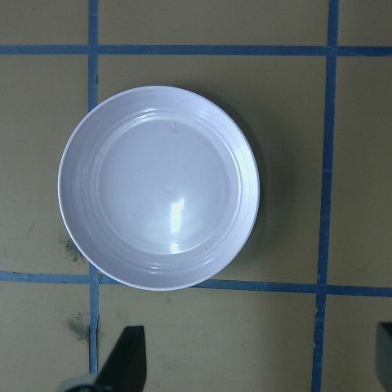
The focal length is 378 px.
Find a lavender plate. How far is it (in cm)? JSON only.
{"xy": [158, 188], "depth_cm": 39.2}
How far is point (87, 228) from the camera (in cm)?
38.7
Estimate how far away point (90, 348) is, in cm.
41.3
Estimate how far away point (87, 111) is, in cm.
39.4
